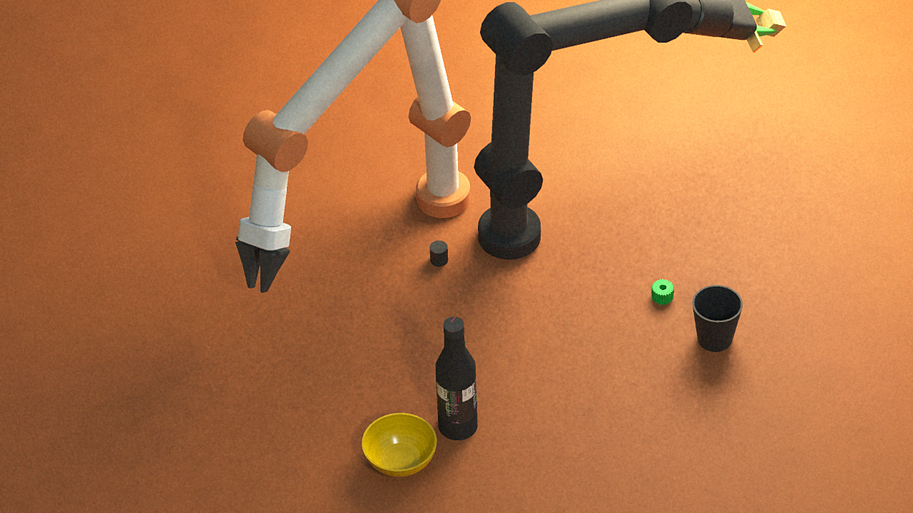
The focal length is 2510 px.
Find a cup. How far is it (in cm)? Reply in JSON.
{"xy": [716, 316], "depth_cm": 392.0}
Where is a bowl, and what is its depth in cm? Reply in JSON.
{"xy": [399, 444], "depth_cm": 378.5}
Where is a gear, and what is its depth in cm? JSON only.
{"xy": [662, 291], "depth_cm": 395.9}
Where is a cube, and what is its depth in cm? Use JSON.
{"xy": [771, 21], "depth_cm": 406.1}
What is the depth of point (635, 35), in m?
4.409
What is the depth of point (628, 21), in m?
3.833
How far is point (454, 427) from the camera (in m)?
3.771
